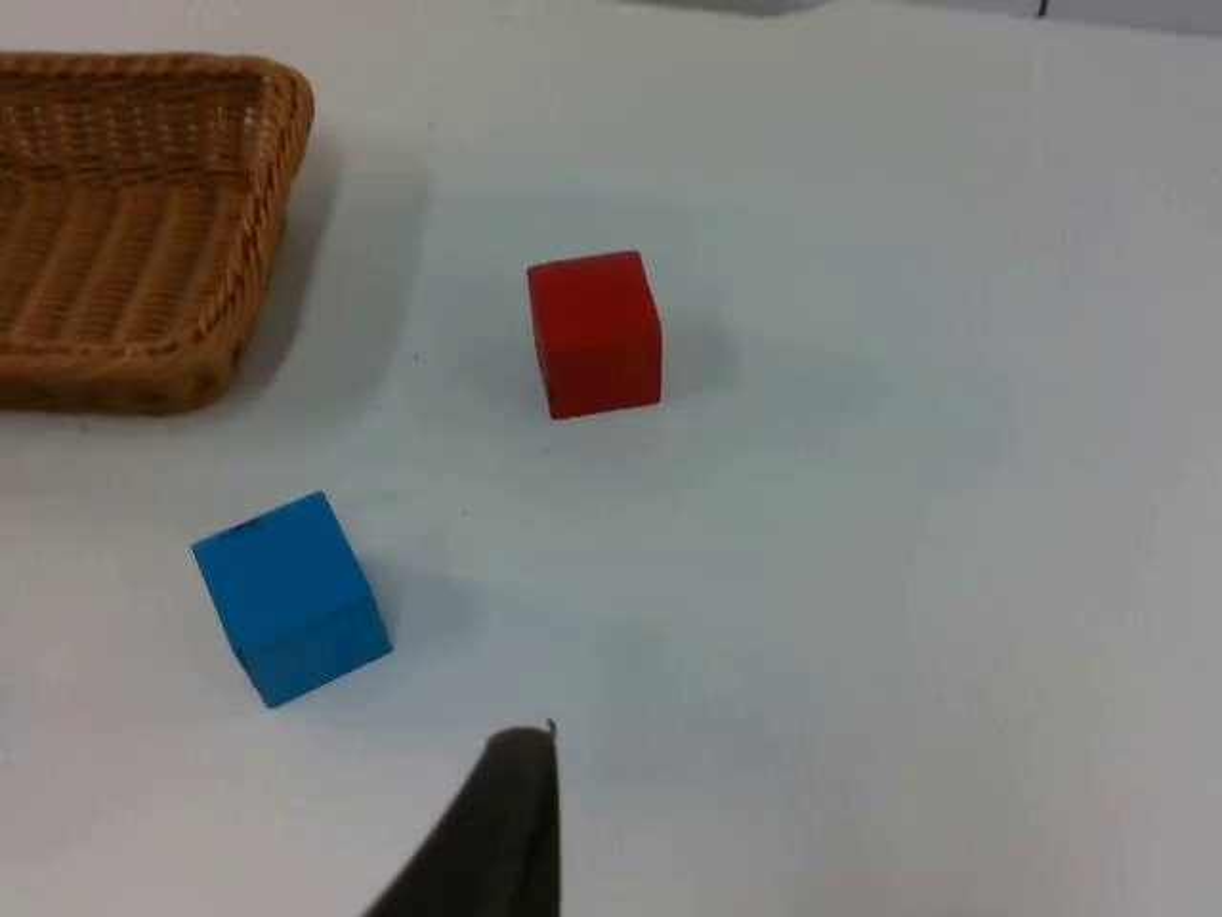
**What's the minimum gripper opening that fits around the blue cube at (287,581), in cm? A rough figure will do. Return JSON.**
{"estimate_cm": 5}

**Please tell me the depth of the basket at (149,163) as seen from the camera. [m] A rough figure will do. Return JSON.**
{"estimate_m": 0.58}

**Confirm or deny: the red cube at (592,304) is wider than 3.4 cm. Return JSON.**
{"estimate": true}

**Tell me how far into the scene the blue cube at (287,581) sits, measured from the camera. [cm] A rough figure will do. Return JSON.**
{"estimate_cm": 40}

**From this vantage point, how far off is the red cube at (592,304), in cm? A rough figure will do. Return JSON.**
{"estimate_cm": 48}

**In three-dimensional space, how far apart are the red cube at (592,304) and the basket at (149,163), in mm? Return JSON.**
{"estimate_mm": 257}

